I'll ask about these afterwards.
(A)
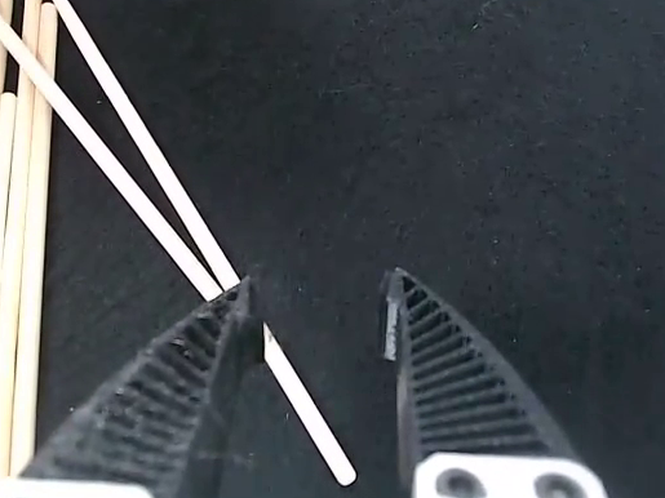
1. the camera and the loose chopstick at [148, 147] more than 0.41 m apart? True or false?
false
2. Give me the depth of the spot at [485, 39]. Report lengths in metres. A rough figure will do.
0.22 m
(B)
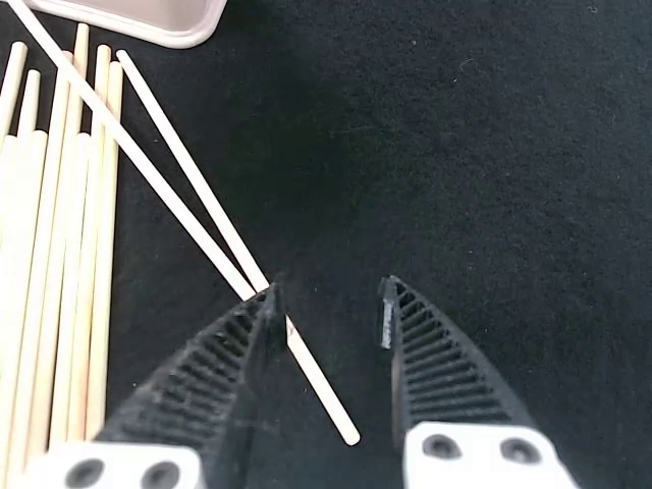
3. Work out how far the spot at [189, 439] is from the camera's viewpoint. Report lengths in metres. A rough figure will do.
0.08 m
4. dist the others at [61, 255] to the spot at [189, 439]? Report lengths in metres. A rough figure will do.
0.13 m
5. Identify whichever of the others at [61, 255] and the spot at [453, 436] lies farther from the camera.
the others at [61, 255]
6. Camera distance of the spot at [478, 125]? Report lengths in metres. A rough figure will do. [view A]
0.21 m
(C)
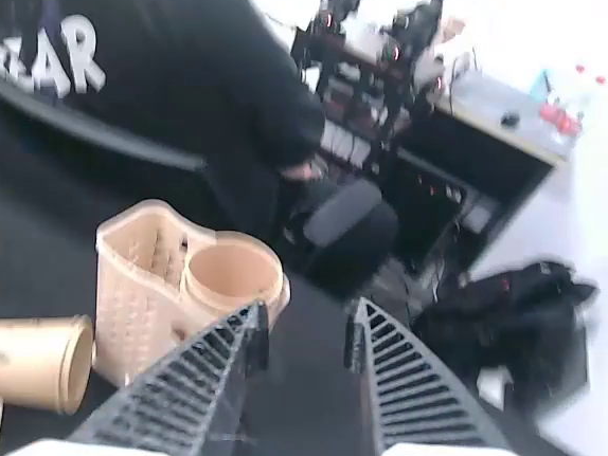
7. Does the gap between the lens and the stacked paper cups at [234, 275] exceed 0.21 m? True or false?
true
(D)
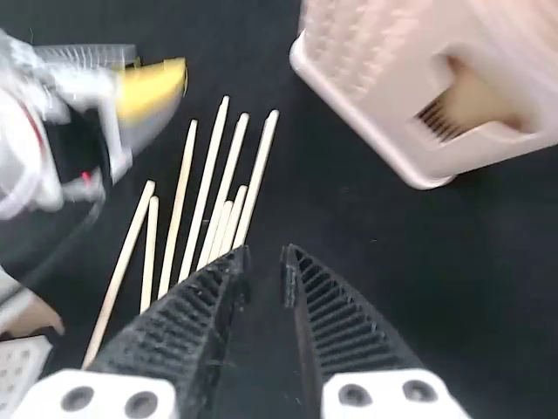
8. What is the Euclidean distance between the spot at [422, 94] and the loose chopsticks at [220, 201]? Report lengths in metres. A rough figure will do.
0.14 m
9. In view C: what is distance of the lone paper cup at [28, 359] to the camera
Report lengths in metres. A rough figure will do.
0.37 m
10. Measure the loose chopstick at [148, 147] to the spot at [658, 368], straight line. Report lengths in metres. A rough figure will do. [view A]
0.18 m
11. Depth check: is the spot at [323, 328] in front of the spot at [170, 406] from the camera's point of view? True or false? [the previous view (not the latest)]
false
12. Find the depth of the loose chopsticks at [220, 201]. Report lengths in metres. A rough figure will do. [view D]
0.27 m
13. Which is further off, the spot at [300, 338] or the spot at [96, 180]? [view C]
the spot at [96, 180]
